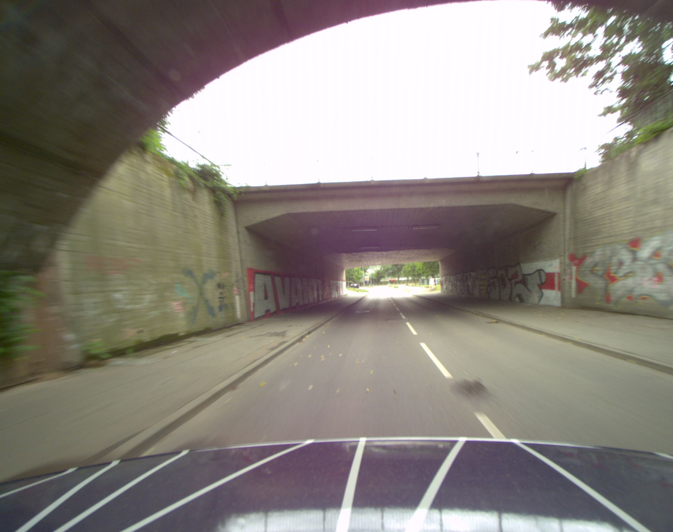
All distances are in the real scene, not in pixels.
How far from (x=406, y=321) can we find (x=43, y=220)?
38.1 ft

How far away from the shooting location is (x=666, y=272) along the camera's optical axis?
7.68 meters

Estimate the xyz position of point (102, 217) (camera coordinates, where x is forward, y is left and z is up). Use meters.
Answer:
(7.44, 5.29, 1.07)

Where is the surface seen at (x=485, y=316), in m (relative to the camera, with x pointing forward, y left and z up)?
(12.66, -6.78, -2.29)

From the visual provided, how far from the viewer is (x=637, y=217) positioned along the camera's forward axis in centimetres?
868

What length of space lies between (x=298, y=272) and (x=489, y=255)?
14046mm

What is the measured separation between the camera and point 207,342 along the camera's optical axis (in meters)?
9.59

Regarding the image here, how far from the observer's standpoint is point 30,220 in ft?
16.2

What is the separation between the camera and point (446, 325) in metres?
11.2

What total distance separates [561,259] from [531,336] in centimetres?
637

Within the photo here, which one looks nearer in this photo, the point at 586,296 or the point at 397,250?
the point at 586,296

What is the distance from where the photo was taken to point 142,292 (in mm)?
8162

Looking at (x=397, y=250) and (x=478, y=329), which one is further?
(x=397, y=250)

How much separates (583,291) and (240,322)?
46.8ft

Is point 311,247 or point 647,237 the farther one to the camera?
point 311,247

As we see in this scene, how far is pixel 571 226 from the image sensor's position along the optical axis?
39.3ft

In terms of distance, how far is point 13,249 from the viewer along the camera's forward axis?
16.2ft

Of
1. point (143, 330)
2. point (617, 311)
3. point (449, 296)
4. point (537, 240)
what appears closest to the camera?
point (143, 330)

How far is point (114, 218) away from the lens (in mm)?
7777

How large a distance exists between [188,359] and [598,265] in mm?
13919

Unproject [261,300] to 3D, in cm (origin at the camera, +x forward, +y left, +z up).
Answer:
(1492, 360, -173)

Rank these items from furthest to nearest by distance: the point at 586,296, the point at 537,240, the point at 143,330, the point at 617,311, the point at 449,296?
1. the point at 449,296
2. the point at 537,240
3. the point at 586,296
4. the point at 617,311
5. the point at 143,330

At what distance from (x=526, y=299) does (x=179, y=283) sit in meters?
16.6
